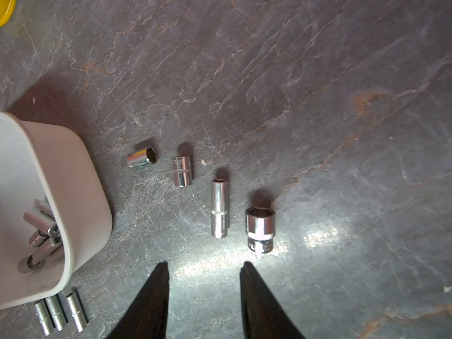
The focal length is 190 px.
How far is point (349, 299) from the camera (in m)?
0.15
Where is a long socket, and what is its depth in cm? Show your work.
Location: (219, 184)
Edge pixels: (219, 178), (219, 238)
Size in the image = 238 - 178 = 60 px
True size ≈ 5.0 cm
Distance = focal length · true size / size in the image = 190 · 5.0 / 60 = 15.8 cm
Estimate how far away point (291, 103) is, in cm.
15.0
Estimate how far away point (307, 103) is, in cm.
14.7
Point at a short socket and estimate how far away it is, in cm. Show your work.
Location: (260, 215)
Edge pixels: (246, 230), (275, 230)
Size in the image = 275 - 246 = 29 px
True size ≈ 2.2 cm
Distance = focal length · true size / size in the image = 190 · 2.2 / 29 = 14.4 cm
